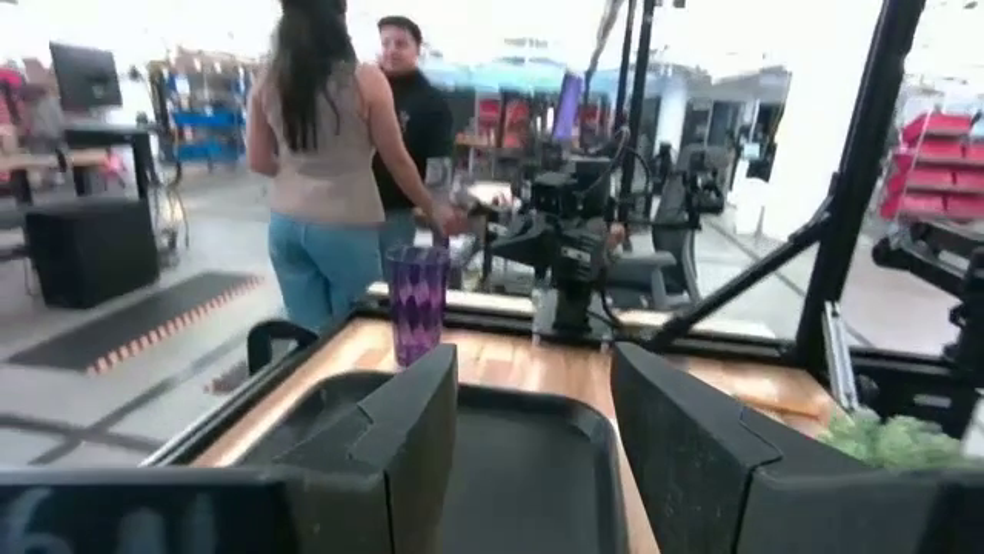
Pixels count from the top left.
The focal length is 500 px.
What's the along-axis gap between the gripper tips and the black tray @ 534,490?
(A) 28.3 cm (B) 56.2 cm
A
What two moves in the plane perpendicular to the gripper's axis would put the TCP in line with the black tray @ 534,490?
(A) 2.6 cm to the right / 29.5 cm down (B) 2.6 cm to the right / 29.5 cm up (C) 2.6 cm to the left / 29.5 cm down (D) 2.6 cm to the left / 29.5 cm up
A
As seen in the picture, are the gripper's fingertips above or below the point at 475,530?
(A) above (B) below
A
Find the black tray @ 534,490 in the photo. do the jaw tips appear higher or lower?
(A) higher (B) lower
A
